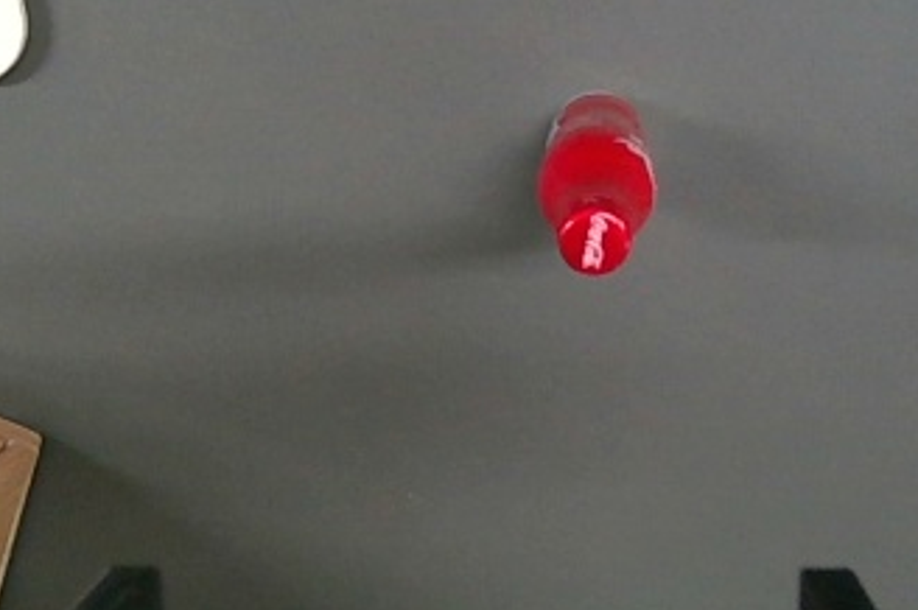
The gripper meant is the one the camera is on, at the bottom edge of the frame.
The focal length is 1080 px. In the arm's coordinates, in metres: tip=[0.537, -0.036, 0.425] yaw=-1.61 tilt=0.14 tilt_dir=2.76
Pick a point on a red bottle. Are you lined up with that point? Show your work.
Red bottle: pixel (594, 188)
Where the gripper would land: (555, 127)
Error right in the picture ~ 0.018 m
Error up in the picture ~ -0.008 m
Picture right, in the arm's axes = (cos(yaw), sin(yaw)) = (cos(-1.61), sin(-1.61)) = (-0.039, -0.999)
Picture up, in the arm's axes = (-sin(yaw), cos(yaw)) = (0.999, -0.039)
Move = error right * picture right + error up * picture up = 0.018 * (-0.039, -0.999) + (-0.008) * (0.999, -0.039) = (-0.009, -0.018) m
Goal = tip + move = (0.537, -0.036) + (-0.009, -0.018) = (0.528, -0.054) m
Distance to move = sqrt((-0.009)**2 + (-0.018)**2) = 0.02012 m
Lined up (within 0.02 m)? 0.02012 >= 0.02, so no
